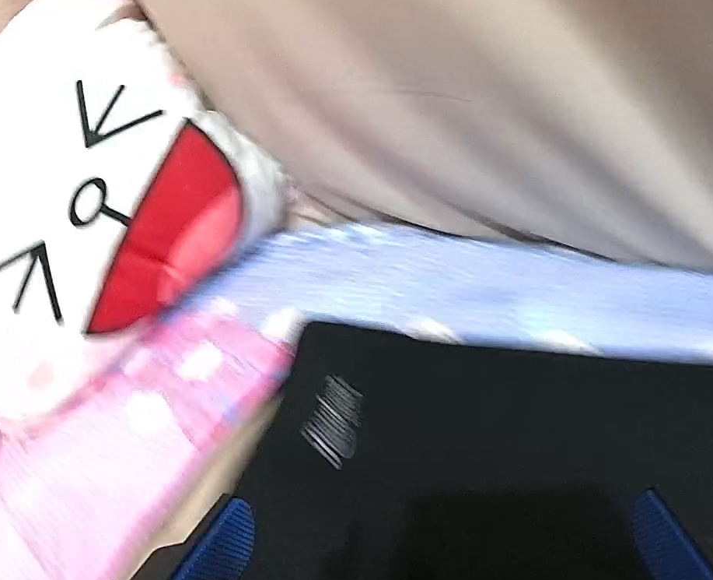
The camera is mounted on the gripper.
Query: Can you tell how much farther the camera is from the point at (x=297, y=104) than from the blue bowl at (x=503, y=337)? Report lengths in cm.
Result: I don't see a blue bowl.
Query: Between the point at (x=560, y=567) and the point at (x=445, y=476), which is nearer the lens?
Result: That's the point at (x=560, y=567).
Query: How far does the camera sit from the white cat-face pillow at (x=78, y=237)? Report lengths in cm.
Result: Roughly 32.6 centimetres from the viewpoint.
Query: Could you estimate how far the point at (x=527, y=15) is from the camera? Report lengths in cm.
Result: The camera is 20.1 centimetres from the point at (x=527, y=15).
